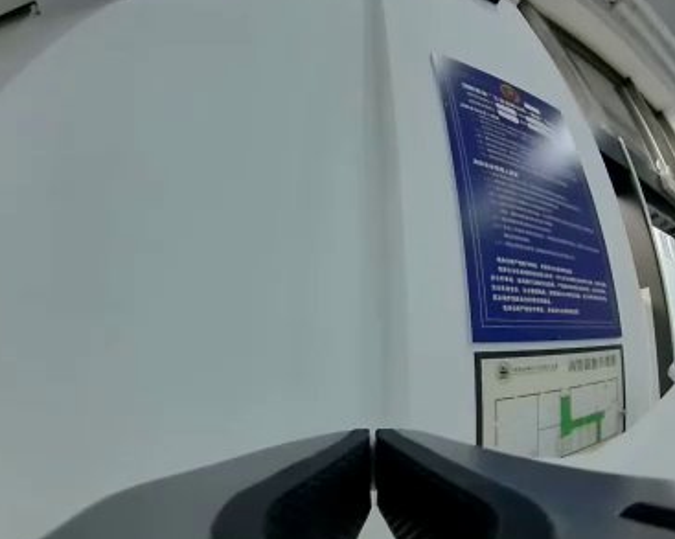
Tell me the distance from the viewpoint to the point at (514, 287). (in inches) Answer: That's 10.7 in.
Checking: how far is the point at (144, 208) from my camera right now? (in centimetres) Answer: Close to 24.4 cm.
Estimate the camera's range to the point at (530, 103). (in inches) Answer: 15.8 in from the camera.
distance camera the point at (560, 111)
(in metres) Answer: It's 0.430 m away.
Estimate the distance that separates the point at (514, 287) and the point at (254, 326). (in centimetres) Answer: Estimated: 27.1 cm.
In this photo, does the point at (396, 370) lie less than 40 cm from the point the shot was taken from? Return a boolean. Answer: True
